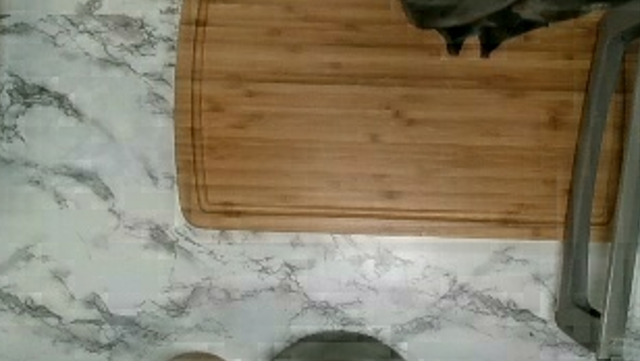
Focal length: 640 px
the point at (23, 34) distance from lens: 632 millimeters
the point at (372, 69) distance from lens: 579 millimeters
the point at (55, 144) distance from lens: 622 millimeters
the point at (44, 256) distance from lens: 617 millimeters
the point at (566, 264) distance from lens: 549 millimeters
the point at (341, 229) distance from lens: 580 millimeters
